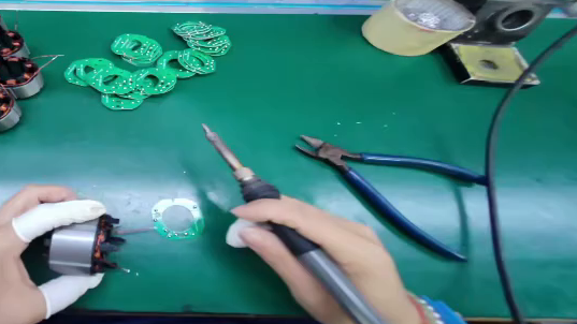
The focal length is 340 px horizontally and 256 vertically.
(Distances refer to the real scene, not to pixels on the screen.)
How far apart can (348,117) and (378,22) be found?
0.16m

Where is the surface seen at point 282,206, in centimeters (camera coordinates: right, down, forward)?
(-0.5, 3.2, 22.0)

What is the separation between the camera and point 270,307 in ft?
0.97

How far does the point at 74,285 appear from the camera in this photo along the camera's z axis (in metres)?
0.21

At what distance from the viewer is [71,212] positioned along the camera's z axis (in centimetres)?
19.0

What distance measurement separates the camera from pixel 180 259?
0.910ft

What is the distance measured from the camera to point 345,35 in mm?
447

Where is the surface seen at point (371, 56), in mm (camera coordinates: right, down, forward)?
(94, -163, 450)

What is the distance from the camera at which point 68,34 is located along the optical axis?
301 mm

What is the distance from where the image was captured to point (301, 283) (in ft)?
0.77

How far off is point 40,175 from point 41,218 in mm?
101

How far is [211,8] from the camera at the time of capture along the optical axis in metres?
0.39

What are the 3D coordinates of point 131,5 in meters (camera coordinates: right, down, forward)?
(-0.169, -0.248, 0.347)

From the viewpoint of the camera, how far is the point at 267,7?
428 millimetres
